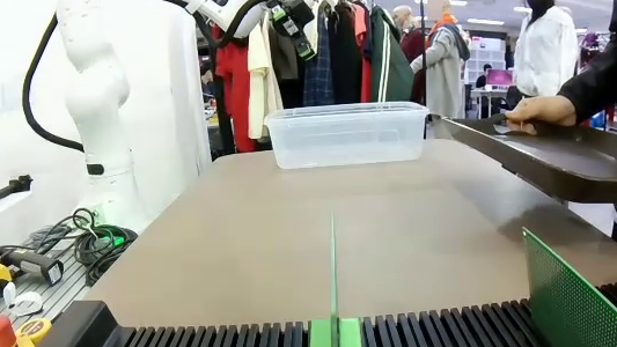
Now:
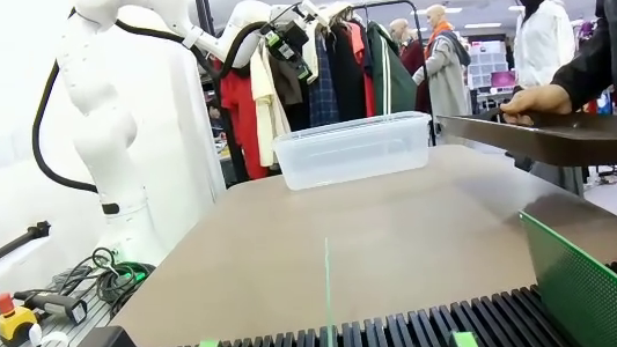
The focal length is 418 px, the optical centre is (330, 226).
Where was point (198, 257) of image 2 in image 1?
[183, 230]
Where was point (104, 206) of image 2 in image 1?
[89, 166]
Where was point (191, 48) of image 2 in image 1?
[194, 13]
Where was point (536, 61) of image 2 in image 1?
[536, 65]
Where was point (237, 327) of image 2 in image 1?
[221, 312]
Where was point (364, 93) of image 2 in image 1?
[360, 76]
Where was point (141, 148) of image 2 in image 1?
[132, 110]
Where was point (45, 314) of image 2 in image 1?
[20, 271]
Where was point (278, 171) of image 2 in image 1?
[267, 146]
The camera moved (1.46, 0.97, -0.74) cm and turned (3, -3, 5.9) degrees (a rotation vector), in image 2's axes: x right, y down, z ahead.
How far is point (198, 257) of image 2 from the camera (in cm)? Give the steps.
Match in image 1: (183, 230)
Lens distortion: too large to triangulate
Depth by eye ~ 53.9 cm
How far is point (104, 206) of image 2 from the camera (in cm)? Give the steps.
Match in image 1: (89, 166)
Lens distortion: too large to triangulate
Depth by eye ~ 87.0 cm
